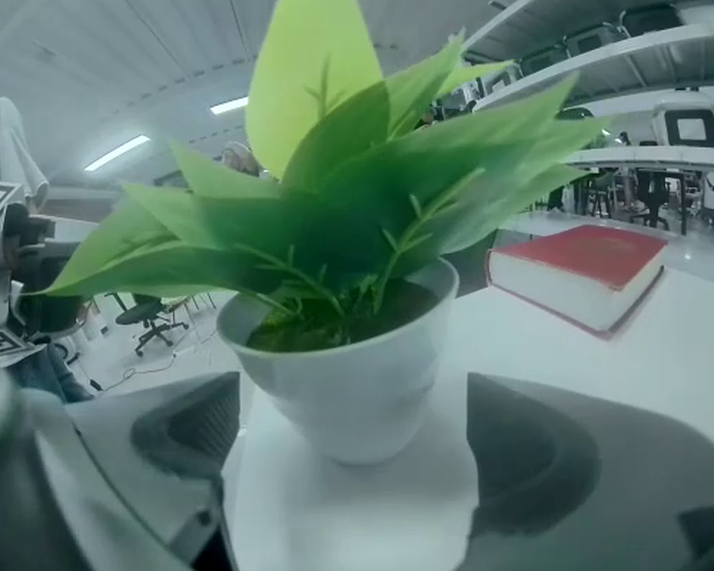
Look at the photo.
(1) Find the distance between point (527, 252) and the camera. Measure in mm. Leave out the unit.
Solution: 214
(2) Is the gap between the camera and point (538, 232) smaller than 600 millimeters? True or false?
Solution: false
(3) Please tell me the depth of point (543, 281) as seen from the camera. Measure in mm. Leave out the unit.
Solution: 184
(4) Distance from point (527, 252) to point (531, 302)? Measure in mm. Leave out the unit.
Solution: 58
(5) What distance is there between point (538, 232) and point (543, 281)? Measure in mm. Leave out the unit.
Solution: 1096
(6) At what distance from the camera does point (531, 302) appear? Measure in mm. Leave out the unit.
Solution: 205
